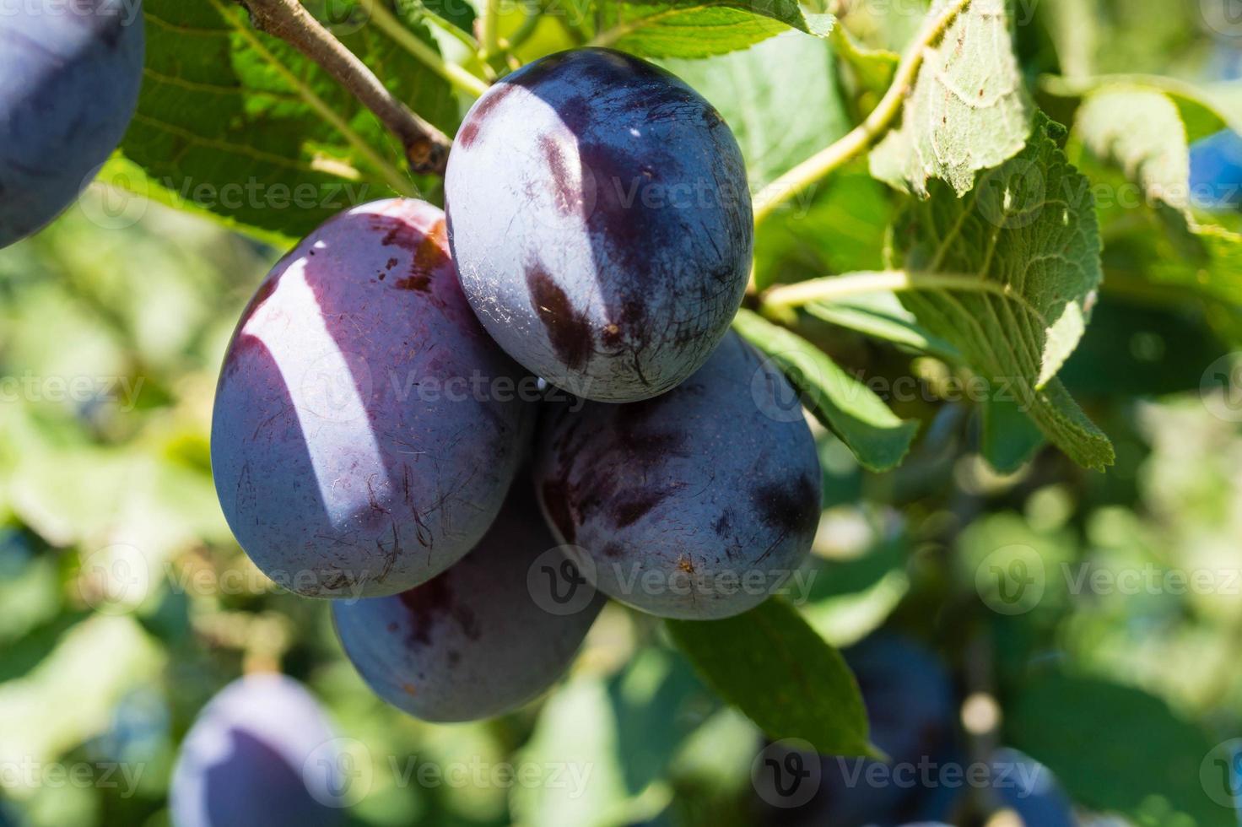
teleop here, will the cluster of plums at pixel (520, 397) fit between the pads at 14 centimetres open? yes
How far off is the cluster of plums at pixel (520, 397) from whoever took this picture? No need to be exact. roughly 20 centimetres
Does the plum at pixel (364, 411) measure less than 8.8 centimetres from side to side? yes
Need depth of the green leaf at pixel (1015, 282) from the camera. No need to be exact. roughly 19 centimetres
